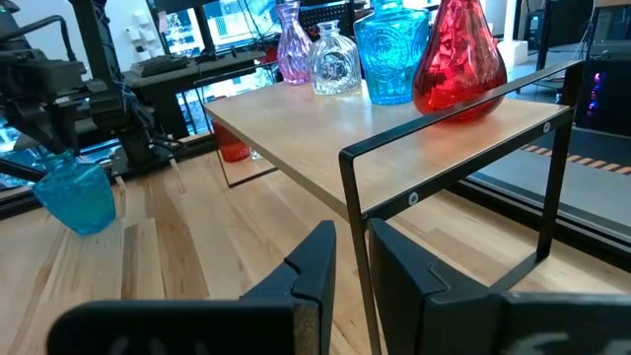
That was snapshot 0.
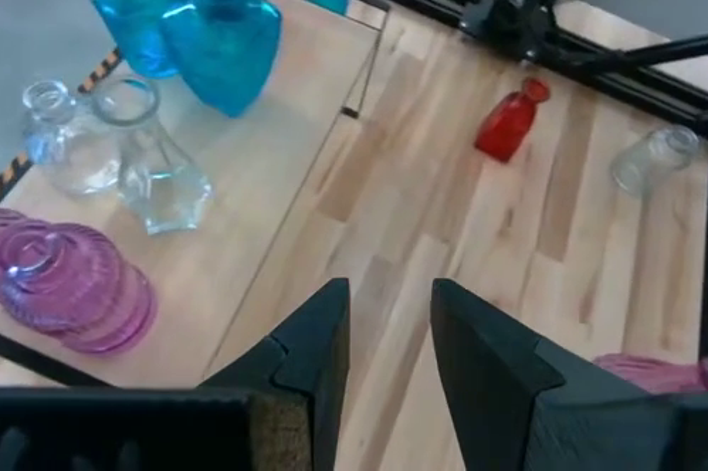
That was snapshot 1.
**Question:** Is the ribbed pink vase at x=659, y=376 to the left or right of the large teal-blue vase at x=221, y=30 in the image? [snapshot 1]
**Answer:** right

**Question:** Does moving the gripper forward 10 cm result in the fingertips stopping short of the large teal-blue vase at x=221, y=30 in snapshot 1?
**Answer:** yes

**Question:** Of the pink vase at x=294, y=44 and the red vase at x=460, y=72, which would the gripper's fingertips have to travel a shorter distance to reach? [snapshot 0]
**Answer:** the red vase

